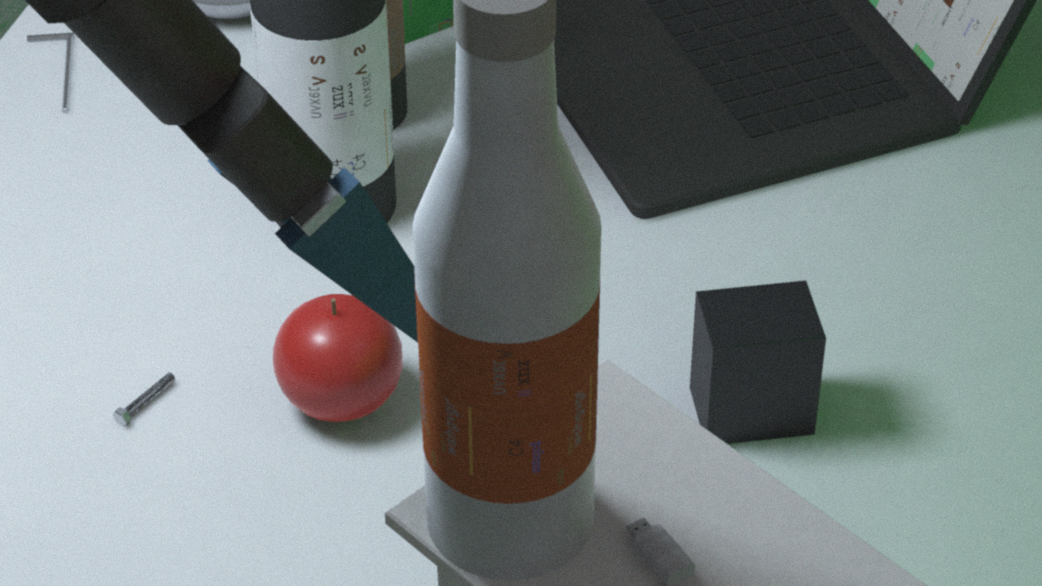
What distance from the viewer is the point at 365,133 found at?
4.298 ft

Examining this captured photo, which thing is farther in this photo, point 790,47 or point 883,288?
point 790,47

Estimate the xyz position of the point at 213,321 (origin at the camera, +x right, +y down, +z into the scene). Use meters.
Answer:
(-0.176, 0.016, 1.308)

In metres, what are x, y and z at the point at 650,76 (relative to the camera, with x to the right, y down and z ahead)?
(0.082, -0.139, 1.456)

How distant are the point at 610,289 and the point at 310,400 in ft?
0.679

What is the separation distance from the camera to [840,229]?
1.365 meters

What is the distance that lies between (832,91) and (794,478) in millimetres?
324

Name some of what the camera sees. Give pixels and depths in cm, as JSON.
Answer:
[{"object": "bottle", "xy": [508, 308], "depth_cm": 70.7}, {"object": "bolt", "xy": [142, 400], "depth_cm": 125.2}]

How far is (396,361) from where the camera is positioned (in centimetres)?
122.5

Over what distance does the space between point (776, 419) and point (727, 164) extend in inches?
8.67

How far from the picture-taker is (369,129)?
1.310 metres

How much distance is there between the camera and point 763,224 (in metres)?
1.368

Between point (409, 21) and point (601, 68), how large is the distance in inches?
5.23

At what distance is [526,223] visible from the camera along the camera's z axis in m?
0.694

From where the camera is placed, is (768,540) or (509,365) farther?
(768,540)

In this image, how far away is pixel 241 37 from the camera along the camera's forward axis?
1.509 m

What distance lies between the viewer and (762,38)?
4.867 ft
